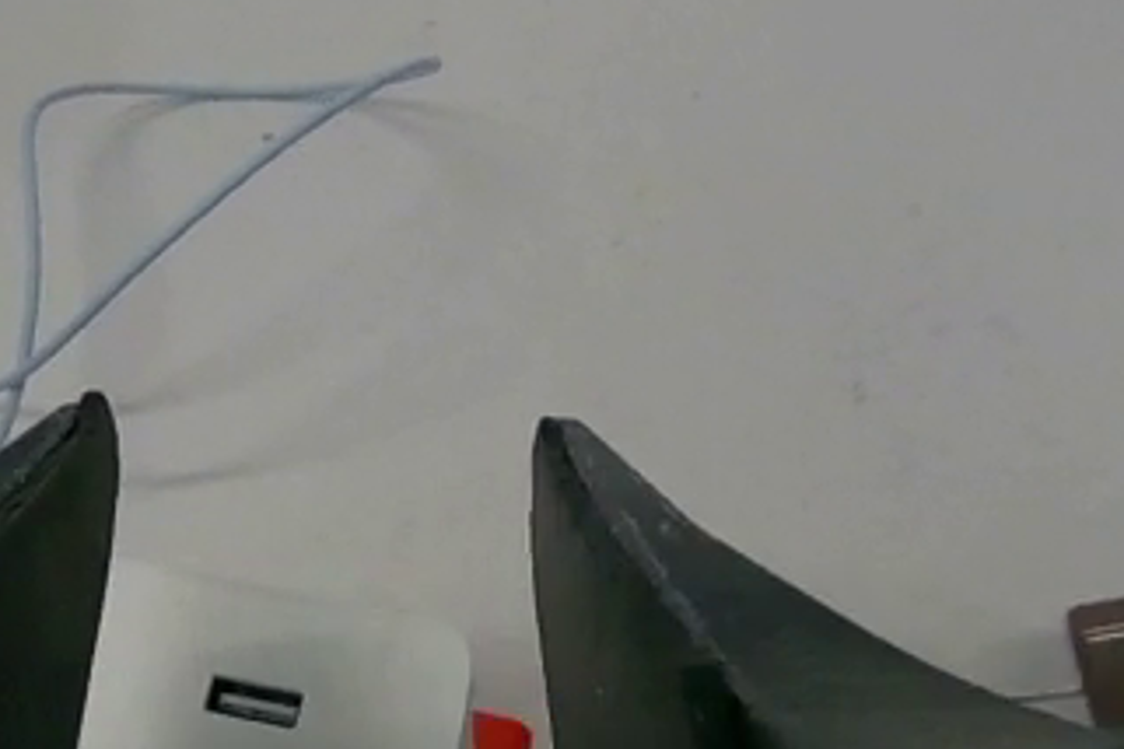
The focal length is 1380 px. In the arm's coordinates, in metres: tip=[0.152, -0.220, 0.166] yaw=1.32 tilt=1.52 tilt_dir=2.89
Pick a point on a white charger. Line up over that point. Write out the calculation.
White charger: pixel (278, 747)
Going straight down, the gripper lands at: (322, 614)
Offset right in the picture ≈ -0.006 m
Offset up in the picture ≈ -0.018 m
Picture right, in the arm's axes = (cos(yaw), sin(yaw)) = (cos(1.32), sin(1.32)) = (0.248, 0.969)
Picture up, in the arm's axes = (-sin(yaw), cos(yaw)) = (-0.969, 0.248)
Move = offset right × picture right + offset up × picture up = -0.006 × (0.248, 0.969) + (-0.018) × (-0.969, 0.248) = (0.016, -0.010) m
New position = tip + move = (0.152, -0.220) + (0.016, -0.010) = (0.168, -0.230) m
Length of the move = √(0.016² + (-0.010)²) = 0.019 m
Lined up already (within 0.02 m)? 0.019 < 0.02, so yes
